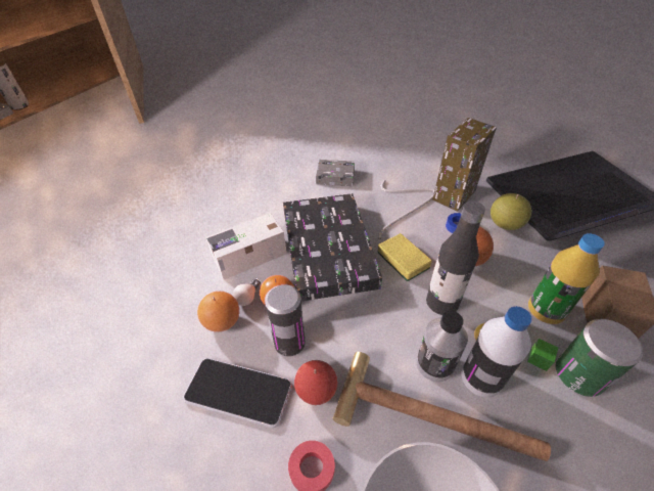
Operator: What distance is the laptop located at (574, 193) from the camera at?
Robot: about 0.929 m
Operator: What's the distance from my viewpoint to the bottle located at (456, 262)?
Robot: about 0.618 m
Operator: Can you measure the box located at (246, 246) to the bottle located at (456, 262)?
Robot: about 0.378 m
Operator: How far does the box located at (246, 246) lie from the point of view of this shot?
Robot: about 0.753 m
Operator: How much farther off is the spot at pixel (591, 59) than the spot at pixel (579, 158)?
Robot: about 0.445 m
